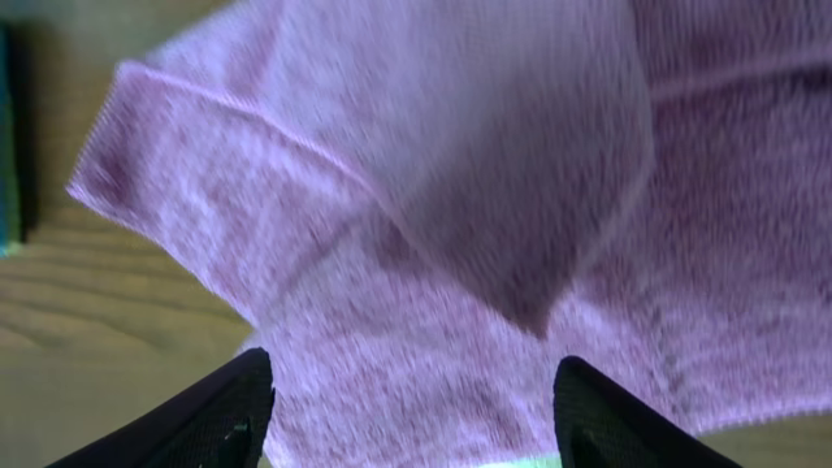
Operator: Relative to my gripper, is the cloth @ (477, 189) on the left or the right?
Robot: right
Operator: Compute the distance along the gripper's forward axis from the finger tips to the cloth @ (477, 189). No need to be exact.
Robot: ~0.05 meters
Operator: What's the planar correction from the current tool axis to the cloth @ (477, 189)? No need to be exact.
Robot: right 0.02 meters / up 0.03 meters
